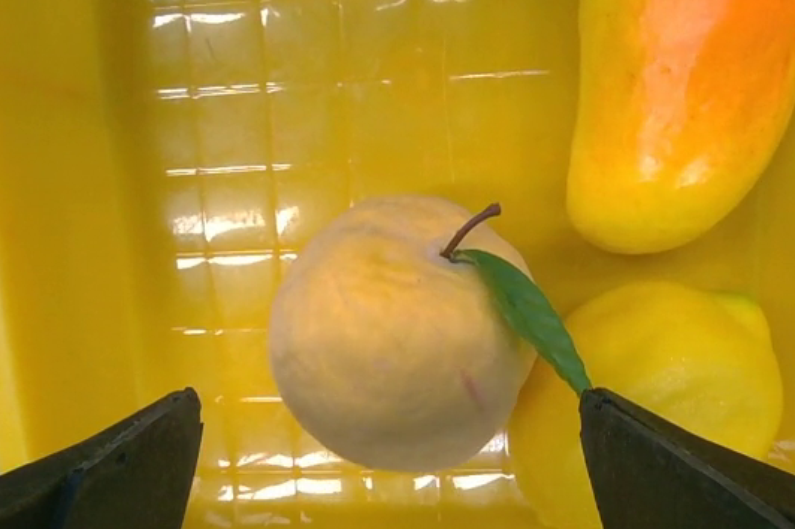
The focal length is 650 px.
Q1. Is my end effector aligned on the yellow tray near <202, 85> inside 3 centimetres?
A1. no

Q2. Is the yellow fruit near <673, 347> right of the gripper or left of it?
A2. right

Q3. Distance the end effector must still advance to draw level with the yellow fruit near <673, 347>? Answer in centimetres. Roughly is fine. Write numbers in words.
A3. two centimetres

